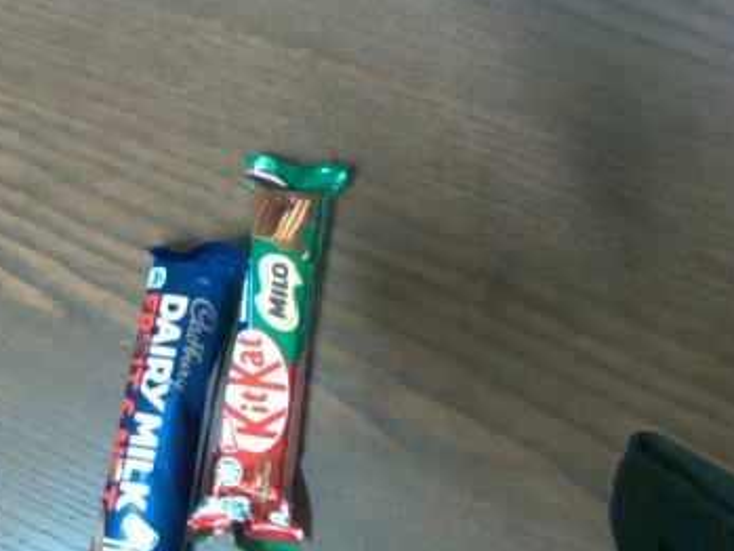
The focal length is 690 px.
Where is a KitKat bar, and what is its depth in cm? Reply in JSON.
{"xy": [242, 505], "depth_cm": 22.7}
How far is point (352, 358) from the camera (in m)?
0.26
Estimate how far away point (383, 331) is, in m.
0.26
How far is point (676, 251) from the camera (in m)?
0.26
